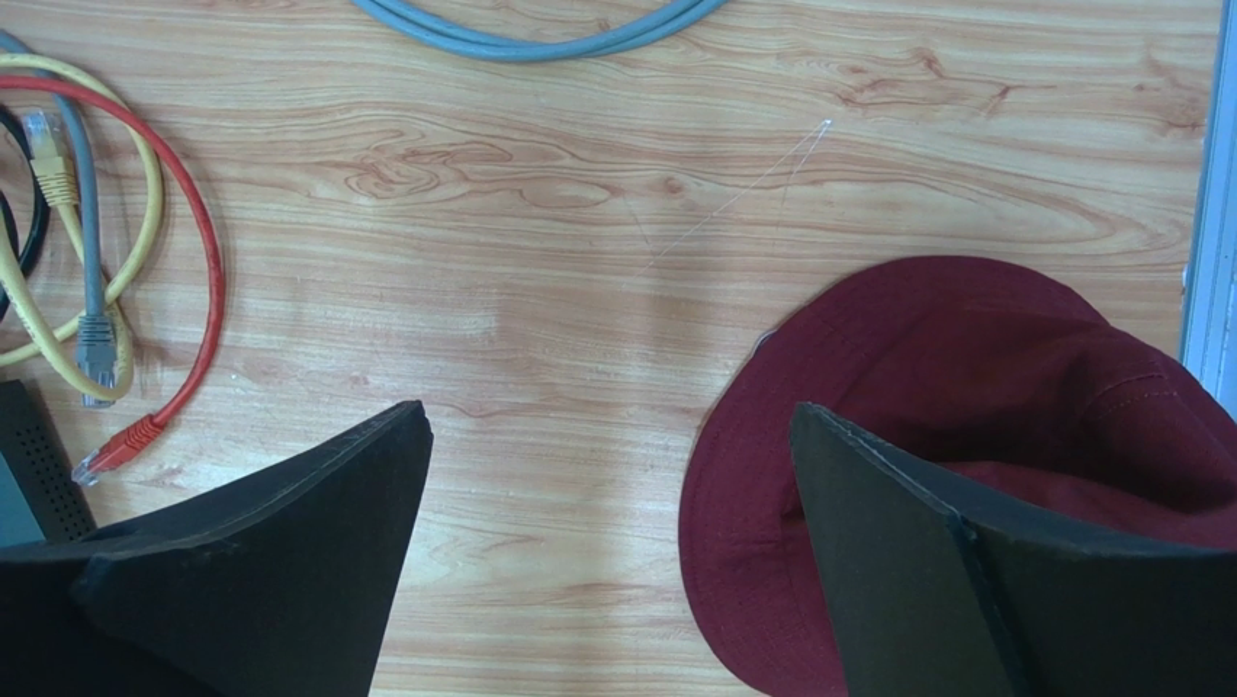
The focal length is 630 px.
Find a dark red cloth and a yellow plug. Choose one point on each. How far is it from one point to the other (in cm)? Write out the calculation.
Dark red cloth: pixel (951, 349), depth ≈ 29.3 cm
Yellow plug: pixel (45, 129), depth ≈ 29.6 cm
Difference in the image plane ≈ 44.3 cm
Depth difference = 29.6 − 29.3 = 0.3 cm
Distance = √(difference in the image plane² + depth difference²) = √(44.3² + 0.3²) = 44.3 cm
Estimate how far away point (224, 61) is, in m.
0.302
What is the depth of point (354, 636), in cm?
10.8
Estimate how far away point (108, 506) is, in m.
0.313
